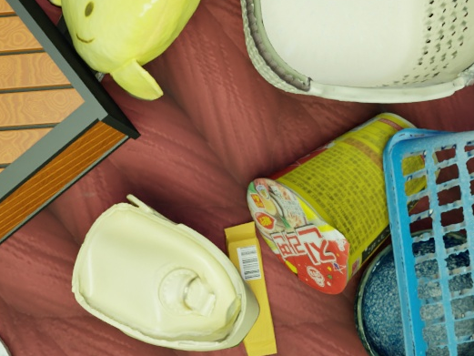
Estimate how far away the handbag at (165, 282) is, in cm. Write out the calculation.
Edges: (84, 237), (249, 331)
Actual size ≈ 12.8 cm
Size in the image = sqrt((249 - 84)^2 + (331 - 237)^2) = 190 px
Focal length ≈ 830 px
Distance from the camera = focal length * actual size / size in the image = 830 * 12.8 / 190 = 55.9 cm
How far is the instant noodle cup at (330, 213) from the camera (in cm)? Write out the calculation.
Edges: (250, 211), (413, 126)
Actual size ≈ 13.4 cm
Size in the image = sqrt((413 - 250)^2 + (211 - 126)^2) = 184 px
Distance from the camera = focal length * actual size / size in the image = 830 * 13.4 / 184 = 60.4 cm
